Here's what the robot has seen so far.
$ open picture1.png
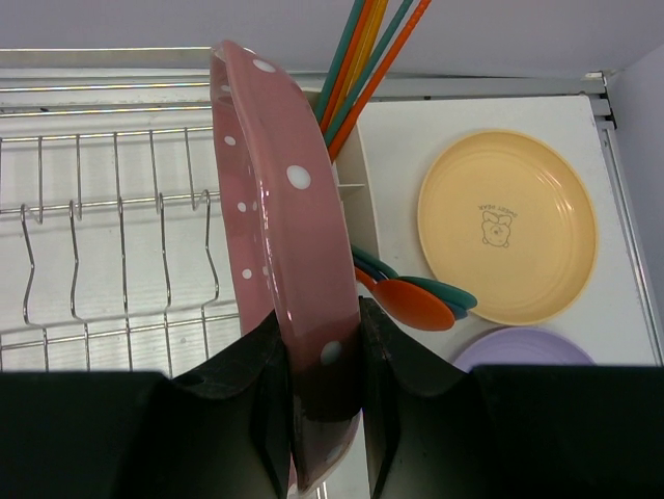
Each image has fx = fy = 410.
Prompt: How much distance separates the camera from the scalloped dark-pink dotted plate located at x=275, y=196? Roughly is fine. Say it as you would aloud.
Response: Eleven centimetres

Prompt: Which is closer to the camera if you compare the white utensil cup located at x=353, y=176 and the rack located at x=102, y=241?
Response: The white utensil cup

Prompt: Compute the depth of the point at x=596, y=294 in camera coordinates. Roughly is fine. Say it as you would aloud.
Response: Forty-four centimetres

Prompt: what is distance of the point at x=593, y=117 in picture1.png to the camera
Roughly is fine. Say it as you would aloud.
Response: Forty-eight centimetres

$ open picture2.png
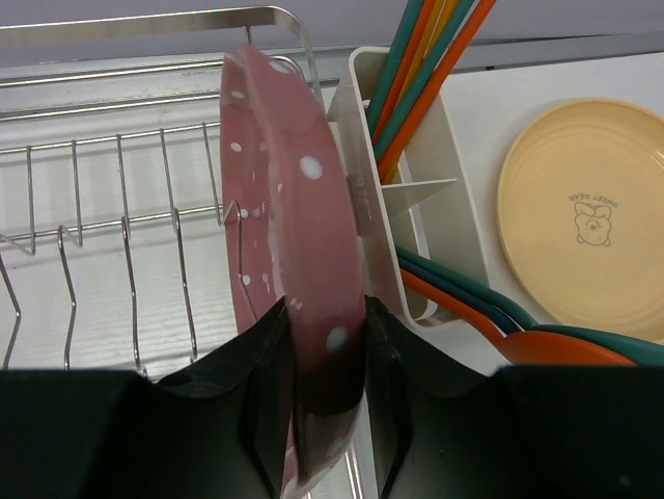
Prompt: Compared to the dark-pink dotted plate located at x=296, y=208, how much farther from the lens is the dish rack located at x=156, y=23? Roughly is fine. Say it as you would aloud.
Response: Ten centimetres

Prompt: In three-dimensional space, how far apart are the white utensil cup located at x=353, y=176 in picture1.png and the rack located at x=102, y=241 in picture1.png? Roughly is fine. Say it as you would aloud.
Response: Twenty-three centimetres

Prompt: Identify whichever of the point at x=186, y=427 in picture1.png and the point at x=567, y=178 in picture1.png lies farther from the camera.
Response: The point at x=567, y=178 in picture1.png

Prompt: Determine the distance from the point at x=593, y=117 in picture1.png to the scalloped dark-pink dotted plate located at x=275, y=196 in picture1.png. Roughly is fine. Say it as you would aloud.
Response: Fifty-one centimetres

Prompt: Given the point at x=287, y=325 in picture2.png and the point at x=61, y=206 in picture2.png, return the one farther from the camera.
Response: The point at x=61, y=206 in picture2.png

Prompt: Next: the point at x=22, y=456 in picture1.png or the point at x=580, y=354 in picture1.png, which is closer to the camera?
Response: The point at x=22, y=456 in picture1.png

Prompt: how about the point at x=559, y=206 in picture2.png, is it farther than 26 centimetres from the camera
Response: Yes

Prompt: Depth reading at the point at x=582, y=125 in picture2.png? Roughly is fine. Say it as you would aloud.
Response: Thirty-five centimetres

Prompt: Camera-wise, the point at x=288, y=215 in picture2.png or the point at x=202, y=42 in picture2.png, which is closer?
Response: The point at x=288, y=215 in picture2.png

